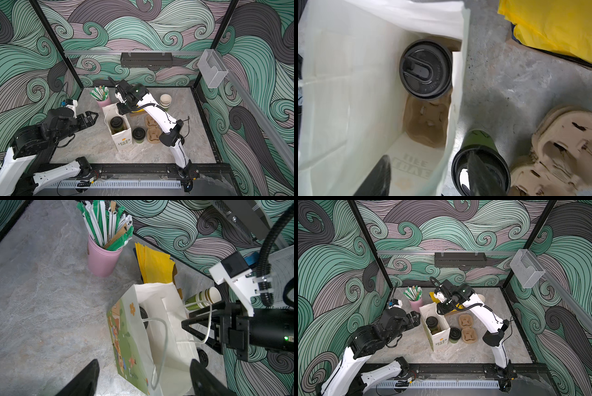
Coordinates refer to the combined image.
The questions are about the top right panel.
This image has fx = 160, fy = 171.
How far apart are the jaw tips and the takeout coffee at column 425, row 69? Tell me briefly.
Approximately 0.143 m.

